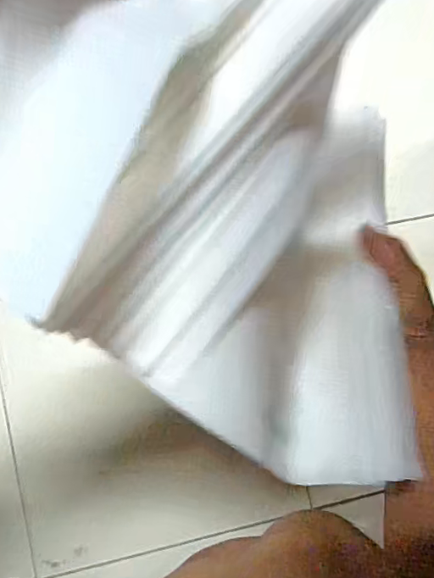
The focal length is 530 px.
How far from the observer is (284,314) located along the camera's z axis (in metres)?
0.329

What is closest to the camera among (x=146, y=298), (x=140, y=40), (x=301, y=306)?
(x=140, y=40)

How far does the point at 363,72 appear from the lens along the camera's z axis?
719mm

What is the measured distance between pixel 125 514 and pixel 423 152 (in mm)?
563

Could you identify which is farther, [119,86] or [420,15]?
[420,15]

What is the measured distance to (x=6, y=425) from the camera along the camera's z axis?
1.847 ft

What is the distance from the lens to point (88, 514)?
56.2cm

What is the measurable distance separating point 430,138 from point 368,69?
0.132 meters

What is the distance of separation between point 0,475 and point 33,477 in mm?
33

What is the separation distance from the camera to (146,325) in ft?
0.648

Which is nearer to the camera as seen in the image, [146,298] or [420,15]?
[146,298]

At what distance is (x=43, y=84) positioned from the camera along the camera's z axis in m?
0.159

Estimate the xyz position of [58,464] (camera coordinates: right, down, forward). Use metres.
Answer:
(-0.171, 0.192, 0.569)

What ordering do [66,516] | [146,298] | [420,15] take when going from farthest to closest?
[420,15] → [66,516] → [146,298]

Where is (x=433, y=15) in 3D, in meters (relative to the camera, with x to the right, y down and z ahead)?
(0.277, -0.344, 0.691)

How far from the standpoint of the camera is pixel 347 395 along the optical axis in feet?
1.003

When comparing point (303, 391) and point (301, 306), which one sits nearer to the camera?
point (303, 391)

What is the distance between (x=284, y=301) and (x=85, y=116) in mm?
194

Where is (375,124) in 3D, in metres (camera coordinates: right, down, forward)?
(0.126, -0.129, 0.425)

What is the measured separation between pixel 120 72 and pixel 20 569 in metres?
0.535

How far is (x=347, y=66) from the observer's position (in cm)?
72.7

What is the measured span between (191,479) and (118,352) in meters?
0.425

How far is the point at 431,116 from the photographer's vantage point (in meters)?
0.672
